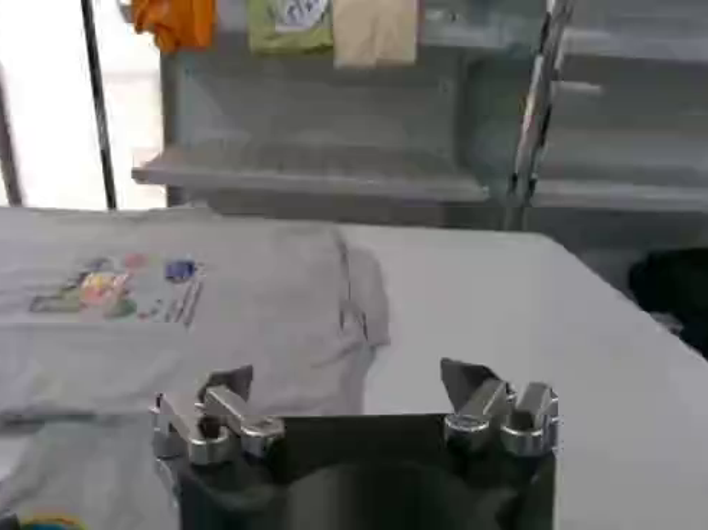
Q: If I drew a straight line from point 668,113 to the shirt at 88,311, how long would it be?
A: 177.6 centimeters
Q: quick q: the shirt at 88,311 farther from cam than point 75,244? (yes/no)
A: no
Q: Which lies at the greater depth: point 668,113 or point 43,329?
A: point 668,113
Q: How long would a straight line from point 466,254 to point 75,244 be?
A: 48.2 centimeters
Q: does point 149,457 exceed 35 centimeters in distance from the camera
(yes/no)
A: no
